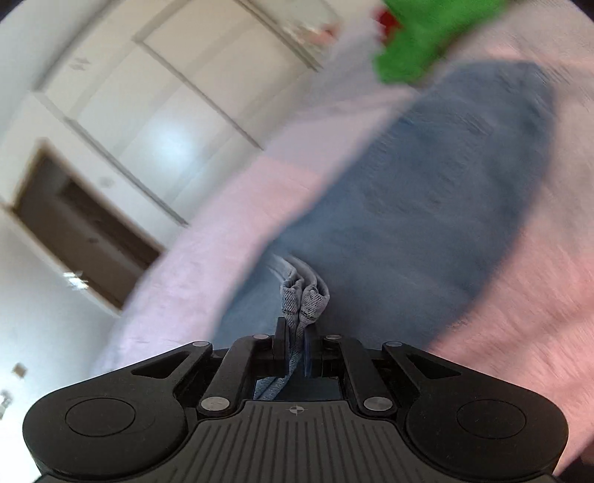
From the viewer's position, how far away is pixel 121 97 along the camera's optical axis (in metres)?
1.613

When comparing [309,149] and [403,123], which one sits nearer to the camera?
[403,123]

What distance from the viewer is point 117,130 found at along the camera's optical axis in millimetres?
1710

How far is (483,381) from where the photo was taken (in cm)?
5.8

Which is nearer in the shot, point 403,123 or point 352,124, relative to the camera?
point 403,123

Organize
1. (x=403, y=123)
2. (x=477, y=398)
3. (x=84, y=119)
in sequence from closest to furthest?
(x=477, y=398) → (x=403, y=123) → (x=84, y=119)

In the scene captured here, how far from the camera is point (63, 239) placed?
8.174ft

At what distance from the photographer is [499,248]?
14.3 cm

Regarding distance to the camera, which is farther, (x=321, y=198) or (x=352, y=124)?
(x=352, y=124)

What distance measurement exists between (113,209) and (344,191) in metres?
2.286

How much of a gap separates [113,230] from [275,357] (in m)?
3.607

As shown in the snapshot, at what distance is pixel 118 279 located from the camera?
2.961 meters

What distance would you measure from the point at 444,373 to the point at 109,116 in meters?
2.501

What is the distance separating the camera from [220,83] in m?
1.824

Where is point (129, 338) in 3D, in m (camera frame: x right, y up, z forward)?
(-0.617, -0.297, 0.849)

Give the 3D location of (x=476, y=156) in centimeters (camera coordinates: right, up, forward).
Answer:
(14.4, 8.1, 17.7)

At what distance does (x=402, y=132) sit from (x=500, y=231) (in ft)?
0.538

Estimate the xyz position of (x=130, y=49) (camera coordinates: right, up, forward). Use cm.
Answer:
(-136.2, 170.0, 146.7)

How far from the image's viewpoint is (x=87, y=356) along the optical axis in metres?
1.623

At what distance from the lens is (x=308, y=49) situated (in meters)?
1.720

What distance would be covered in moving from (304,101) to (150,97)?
1.414 metres

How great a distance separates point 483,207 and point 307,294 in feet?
0.460

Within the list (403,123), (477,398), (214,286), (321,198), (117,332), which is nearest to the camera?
(477,398)
